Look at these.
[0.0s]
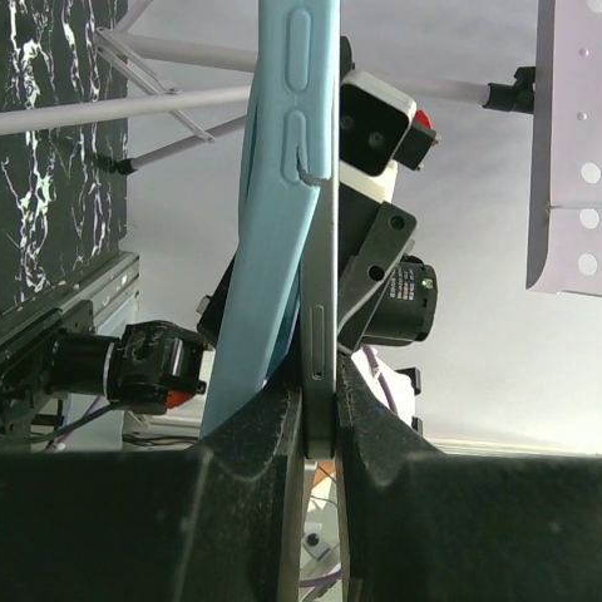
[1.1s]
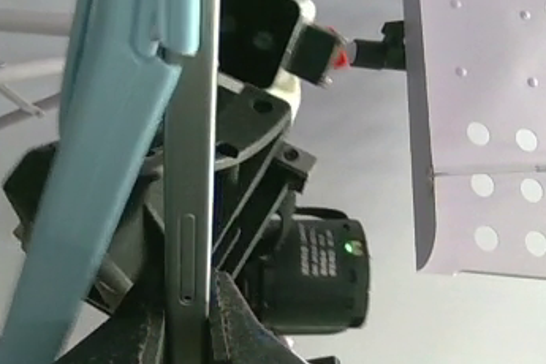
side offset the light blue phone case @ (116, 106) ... left by 1.0 centimeters
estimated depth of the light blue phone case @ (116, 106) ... 9.5 centimeters
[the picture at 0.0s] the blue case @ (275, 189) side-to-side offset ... left by 0.8 centimeters
